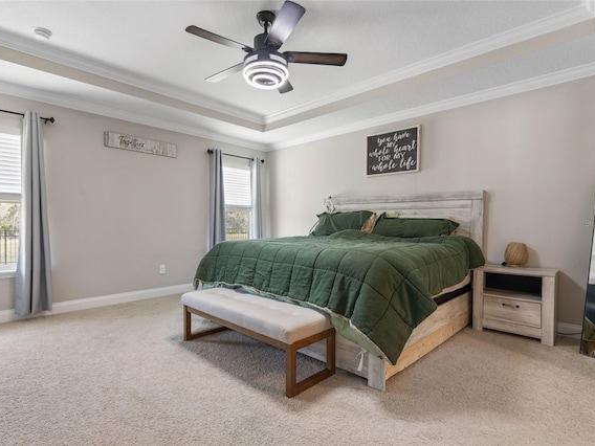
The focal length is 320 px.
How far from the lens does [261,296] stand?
99.3 inches

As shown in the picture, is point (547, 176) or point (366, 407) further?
point (547, 176)

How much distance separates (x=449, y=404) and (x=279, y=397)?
94cm

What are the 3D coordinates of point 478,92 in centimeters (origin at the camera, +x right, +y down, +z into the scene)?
(186, -135, 341)

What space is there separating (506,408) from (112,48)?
389 centimetres

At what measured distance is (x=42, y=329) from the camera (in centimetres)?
291

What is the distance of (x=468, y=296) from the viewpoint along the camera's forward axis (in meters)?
3.21

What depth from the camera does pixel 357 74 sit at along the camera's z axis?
134 inches

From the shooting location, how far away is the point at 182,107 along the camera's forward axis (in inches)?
152

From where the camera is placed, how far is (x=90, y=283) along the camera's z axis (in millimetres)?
3658

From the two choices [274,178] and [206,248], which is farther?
[274,178]

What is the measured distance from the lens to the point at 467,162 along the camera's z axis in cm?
358

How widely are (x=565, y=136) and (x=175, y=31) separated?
3500mm

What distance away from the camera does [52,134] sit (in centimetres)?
340

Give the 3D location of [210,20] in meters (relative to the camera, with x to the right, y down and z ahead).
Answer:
(-0.68, -1.56, 2.48)

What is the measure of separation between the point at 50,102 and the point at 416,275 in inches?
156

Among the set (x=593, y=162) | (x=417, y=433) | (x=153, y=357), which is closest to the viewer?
(x=417, y=433)

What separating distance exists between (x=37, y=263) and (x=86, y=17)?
2337 mm

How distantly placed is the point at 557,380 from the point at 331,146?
3650 mm

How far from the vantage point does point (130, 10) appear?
2.32 m

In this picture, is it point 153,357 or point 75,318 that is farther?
point 75,318

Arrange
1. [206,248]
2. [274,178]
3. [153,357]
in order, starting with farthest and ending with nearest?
[274,178] > [206,248] > [153,357]

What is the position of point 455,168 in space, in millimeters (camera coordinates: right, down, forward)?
(1748, -612, 3666)
